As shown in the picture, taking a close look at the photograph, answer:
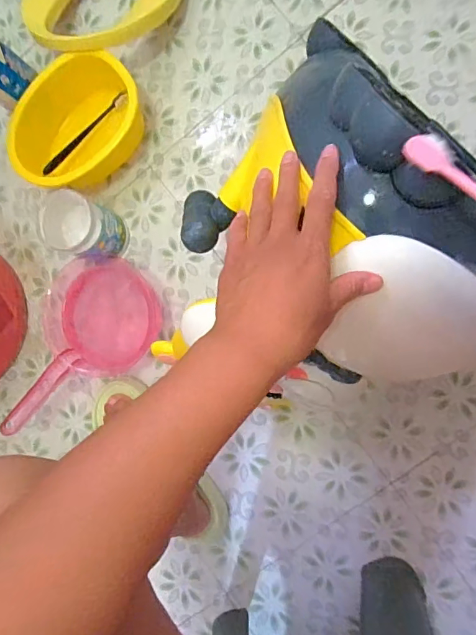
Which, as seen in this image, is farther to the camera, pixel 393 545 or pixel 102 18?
pixel 102 18

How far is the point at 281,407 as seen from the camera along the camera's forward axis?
0.679 meters

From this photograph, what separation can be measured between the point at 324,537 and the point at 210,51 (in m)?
0.761

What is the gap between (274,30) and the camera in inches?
27.60

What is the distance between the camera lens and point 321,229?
294 millimetres

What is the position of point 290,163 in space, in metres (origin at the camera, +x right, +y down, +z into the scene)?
(0.039, -0.115, 0.341)

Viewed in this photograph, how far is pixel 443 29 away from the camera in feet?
2.151

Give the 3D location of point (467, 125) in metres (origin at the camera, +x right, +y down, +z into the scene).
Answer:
(0.324, -0.270, 0.646)

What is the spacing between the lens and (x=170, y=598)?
0.716 meters

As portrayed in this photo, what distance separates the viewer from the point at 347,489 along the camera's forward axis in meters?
0.663

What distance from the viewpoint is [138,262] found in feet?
2.385

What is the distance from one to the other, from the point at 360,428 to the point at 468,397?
0.154m

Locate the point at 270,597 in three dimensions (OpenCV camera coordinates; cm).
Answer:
(4.8, 41.7, 68.3)

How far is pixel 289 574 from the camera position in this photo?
68.0 cm

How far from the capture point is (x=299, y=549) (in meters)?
0.678

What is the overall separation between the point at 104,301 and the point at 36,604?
53.1cm

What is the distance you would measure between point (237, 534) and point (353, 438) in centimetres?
22.9

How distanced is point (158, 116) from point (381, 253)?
532 mm

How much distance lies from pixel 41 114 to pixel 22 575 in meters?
0.651

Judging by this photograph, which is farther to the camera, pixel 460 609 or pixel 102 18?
pixel 102 18

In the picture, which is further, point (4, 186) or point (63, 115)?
point (4, 186)
